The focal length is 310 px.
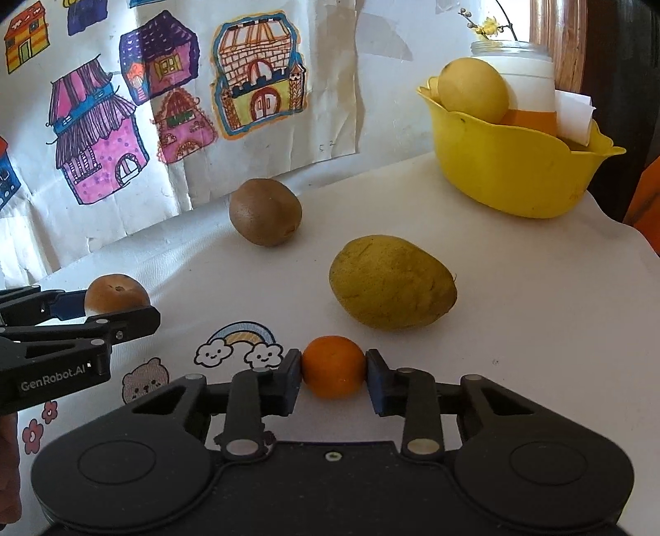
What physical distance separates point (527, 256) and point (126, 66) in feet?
1.135

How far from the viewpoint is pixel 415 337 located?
0.181 metres

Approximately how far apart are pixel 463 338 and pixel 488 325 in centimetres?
2.1

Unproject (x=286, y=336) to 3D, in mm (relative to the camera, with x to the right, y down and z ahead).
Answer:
(-29, 32, 189)

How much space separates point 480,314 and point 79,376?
22.9cm

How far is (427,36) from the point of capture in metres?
0.248

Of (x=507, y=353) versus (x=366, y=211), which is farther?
(x=366, y=211)

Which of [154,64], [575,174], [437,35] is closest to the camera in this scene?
[154,64]

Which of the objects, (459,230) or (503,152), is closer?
(503,152)

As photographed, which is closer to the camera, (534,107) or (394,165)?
(534,107)

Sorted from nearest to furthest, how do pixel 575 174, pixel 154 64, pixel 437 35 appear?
pixel 154 64, pixel 575 174, pixel 437 35

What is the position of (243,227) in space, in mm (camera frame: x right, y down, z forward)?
(-70, -44, 232)

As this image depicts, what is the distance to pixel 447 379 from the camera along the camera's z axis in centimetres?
16.0

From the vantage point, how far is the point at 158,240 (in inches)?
9.64

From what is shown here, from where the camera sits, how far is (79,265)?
8.35 inches

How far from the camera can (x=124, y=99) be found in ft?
0.515

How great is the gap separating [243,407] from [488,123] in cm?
22.8

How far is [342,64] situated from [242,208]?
0.165 meters

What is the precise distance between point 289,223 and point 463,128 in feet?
0.520

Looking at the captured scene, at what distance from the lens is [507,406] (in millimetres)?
72

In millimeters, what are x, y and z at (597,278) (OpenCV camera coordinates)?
(229, -5, 195)

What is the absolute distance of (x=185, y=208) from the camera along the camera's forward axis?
0.777ft

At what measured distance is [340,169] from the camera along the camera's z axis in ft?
1.019
